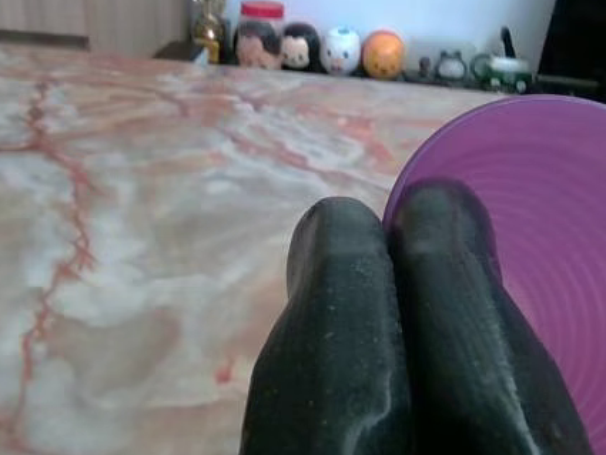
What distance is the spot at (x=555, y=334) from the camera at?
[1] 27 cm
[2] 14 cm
[2]
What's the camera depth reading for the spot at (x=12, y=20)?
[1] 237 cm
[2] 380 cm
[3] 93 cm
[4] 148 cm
[3]
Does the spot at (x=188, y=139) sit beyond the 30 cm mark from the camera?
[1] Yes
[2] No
[1]
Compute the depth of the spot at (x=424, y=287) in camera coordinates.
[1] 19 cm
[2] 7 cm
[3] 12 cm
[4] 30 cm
[2]
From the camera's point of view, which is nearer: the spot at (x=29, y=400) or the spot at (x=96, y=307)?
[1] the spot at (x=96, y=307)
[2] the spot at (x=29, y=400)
[2]
